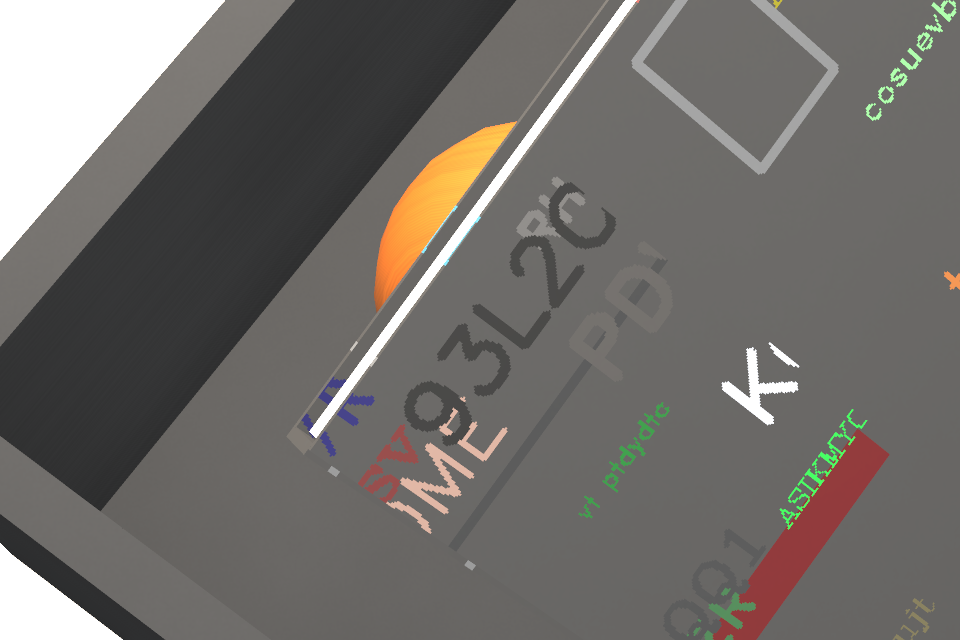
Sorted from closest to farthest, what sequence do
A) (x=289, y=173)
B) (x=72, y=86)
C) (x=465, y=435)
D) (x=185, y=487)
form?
(x=465, y=435) < (x=289, y=173) < (x=185, y=487) < (x=72, y=86)

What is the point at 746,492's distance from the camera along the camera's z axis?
0.309 meters

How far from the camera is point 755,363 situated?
305 mm

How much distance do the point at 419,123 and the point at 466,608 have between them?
0.406 ft

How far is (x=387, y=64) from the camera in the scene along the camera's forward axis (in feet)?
1.559

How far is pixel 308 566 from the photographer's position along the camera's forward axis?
0.486m

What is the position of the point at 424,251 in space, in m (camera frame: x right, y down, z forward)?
(-0.008, -0.010, 0.295)

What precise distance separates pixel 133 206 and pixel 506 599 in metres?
0.143

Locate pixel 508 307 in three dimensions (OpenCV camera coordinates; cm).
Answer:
(0.4, -0.2, 29.0)

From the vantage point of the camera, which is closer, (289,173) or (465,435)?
(465,435)

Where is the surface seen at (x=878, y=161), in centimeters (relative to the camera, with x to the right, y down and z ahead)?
(5.9, -2.3, 30.5)

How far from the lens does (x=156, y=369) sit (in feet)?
1.522

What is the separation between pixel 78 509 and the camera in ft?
1.217

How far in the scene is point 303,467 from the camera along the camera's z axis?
49.4 centimetres

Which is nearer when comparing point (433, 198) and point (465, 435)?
point (465, 435)

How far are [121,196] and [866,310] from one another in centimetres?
15.0

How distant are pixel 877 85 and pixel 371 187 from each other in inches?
9.08

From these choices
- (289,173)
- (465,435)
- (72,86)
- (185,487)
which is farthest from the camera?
(72,86)

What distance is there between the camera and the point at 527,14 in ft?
1.746

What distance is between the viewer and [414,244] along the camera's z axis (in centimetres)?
41.0

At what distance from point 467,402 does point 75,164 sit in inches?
10.13

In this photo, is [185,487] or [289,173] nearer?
[289,173]

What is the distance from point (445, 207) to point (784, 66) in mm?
122
